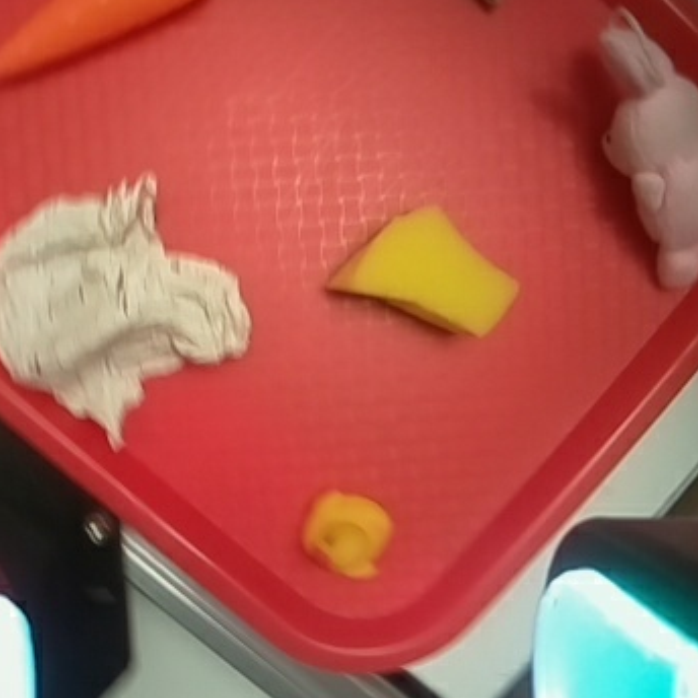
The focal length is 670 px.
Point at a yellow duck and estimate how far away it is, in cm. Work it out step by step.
Position in the image: (347, 528)
Opposite edges: (309, 518), (385, 548)
Apparent size = √((385 - 309)² + (548 - 518)²) = 82 px
Real size ≈ 3.2 cm
Depth = focal length × real size / apparent size = 670 × 3.2 / 82 = 26.1 cm
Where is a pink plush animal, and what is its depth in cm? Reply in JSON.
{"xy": [662, 143], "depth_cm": 24.8}
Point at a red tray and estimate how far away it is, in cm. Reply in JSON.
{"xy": [337, 92], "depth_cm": 26.8}
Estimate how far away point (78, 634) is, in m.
0.267
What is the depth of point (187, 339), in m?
0.256
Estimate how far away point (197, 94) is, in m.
0.266
